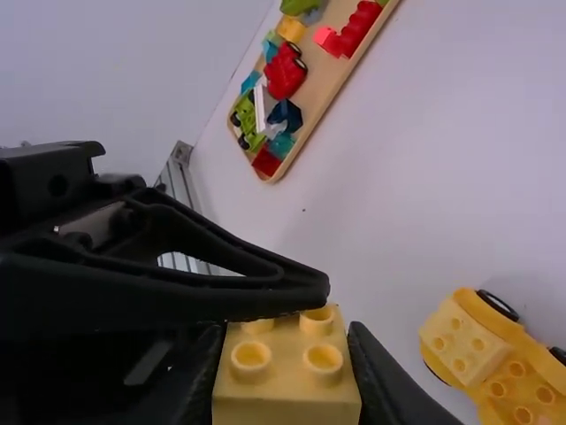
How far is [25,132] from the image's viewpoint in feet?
2.250

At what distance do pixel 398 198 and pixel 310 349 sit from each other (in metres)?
0.258

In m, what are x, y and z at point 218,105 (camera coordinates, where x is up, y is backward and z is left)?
(0.242, -0.756, 0.143)

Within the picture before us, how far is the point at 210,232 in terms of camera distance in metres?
0.118

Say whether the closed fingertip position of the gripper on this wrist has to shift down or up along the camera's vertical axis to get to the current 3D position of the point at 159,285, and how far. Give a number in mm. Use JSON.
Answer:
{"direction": "up", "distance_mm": 18}

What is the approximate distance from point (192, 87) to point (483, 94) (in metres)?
0.598

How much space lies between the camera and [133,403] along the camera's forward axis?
93mm

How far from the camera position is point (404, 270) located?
28.9 cm

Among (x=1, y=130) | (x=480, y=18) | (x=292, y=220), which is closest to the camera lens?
(x=480, y=18)

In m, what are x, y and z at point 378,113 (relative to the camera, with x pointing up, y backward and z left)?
(0.109, -0.366, -0.100)

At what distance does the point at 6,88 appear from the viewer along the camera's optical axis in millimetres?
638

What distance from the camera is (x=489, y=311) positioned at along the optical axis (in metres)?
0.203

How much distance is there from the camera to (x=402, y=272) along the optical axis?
11.39 inches

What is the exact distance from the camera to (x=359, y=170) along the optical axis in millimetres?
364

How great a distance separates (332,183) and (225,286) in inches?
12.35

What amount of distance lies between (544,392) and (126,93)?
2.528ft

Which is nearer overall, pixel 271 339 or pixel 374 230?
pixel 271 339

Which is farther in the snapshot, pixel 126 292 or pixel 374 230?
pixel 374 230

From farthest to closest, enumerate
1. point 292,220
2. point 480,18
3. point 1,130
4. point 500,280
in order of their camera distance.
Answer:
point 1,130 > point 292,220 > point 480,18 > point 500,280

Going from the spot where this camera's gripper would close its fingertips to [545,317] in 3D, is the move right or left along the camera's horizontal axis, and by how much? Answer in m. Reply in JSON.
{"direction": "right", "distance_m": 0.156}

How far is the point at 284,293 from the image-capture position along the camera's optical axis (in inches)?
3.52

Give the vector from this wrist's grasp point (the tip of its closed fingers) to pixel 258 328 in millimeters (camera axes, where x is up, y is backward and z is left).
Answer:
(6, 6, 7)

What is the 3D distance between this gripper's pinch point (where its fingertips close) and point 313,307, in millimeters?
14

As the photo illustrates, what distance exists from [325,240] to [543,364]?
0.728ft

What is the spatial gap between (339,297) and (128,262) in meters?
0.273

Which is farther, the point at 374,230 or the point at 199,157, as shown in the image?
the point at 199,157

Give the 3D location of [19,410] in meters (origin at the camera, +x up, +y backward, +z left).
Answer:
(-0.050, -0.089, 0.068)
